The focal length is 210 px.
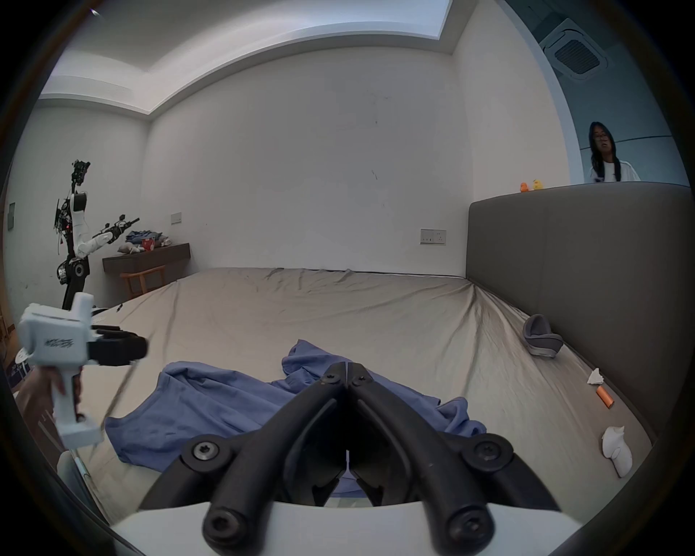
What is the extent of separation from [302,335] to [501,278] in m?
0.912

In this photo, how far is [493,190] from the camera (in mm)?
898

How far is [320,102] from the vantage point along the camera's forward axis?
3.630ft

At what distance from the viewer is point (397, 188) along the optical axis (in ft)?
3.968

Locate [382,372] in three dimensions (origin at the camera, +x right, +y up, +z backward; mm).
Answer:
(78, -207, -418)

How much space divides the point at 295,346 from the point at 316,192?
1074 millimetres

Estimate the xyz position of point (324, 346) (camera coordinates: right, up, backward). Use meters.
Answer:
(-0.061, -0.180, -0.520)

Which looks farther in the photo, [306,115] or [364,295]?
[306,115]

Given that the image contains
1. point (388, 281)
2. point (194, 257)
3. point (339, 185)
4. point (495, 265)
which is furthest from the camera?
point (194, 257)

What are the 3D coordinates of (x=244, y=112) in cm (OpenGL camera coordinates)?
(-83.7, 134.7, -116.3)

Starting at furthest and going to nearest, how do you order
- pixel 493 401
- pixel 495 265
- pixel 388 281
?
pixel 388 281, pixel 495 265, pixel 493 401

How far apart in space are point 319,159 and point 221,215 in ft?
2.915

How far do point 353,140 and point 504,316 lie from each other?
4.288 ft

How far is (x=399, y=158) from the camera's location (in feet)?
3.791

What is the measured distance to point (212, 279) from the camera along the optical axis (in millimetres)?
1158

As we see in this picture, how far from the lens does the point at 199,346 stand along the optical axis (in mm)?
469

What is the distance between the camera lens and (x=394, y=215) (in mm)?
1256

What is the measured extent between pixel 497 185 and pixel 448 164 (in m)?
0.391

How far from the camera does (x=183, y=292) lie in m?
0.898

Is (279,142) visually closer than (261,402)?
No

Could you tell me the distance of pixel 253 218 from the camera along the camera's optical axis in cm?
137.1

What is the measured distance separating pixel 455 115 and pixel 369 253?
1198 millimetres
